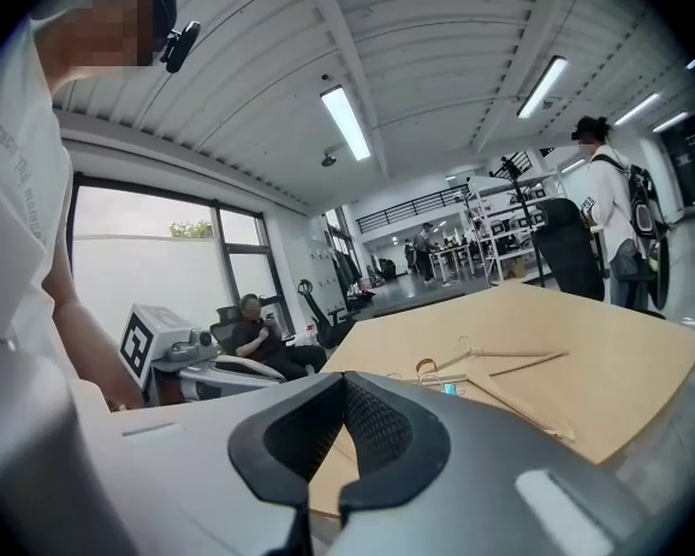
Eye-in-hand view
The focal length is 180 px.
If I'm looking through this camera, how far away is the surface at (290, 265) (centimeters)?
It's about 285.8 centimeters away.
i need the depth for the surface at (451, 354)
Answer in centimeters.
I'd estimate 46.0 centimeters.
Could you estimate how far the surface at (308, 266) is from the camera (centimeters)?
I'd say 275.0 centimeters.
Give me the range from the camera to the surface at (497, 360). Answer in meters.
Looks like 0.347 meters.
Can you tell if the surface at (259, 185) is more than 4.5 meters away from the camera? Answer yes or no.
no
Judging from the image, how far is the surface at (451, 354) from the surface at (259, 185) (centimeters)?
Close to 306.1 centimeters.
